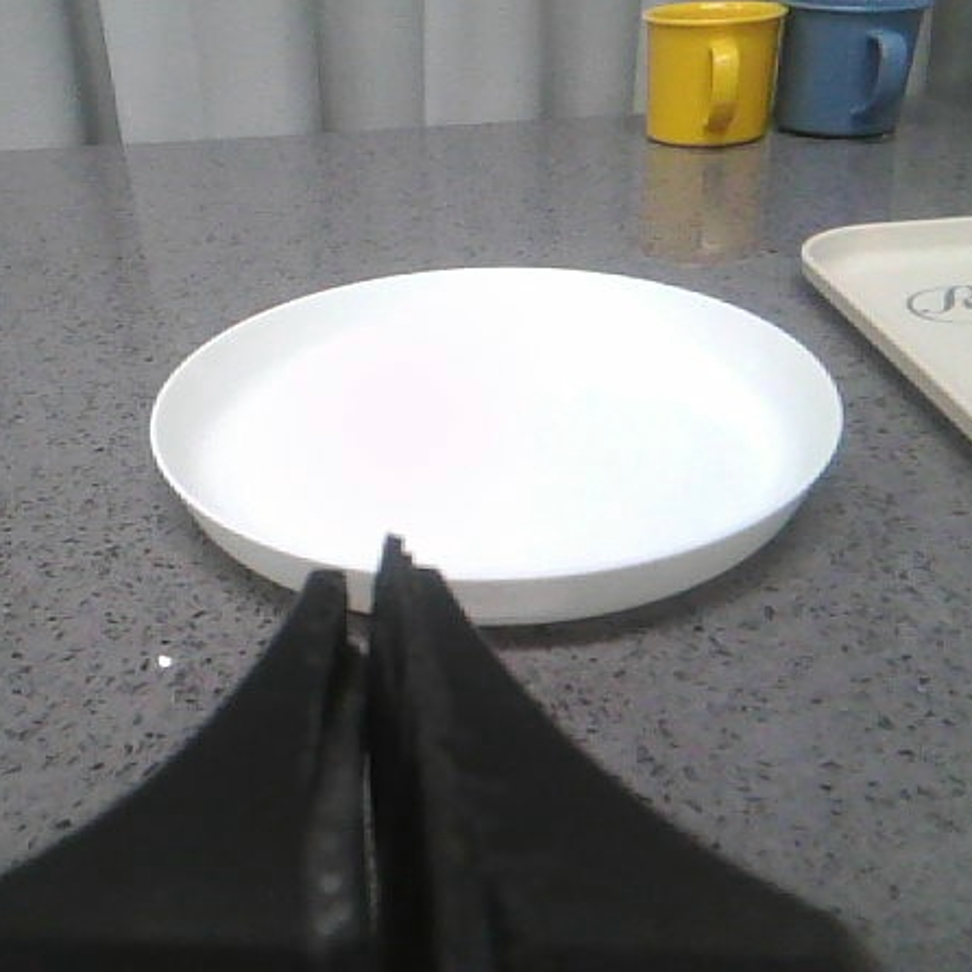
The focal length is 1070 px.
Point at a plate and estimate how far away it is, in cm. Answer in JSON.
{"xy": [497, 423], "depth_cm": 31.7}
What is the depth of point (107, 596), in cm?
25.3
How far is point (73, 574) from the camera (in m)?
0.262
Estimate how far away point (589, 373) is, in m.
0.342
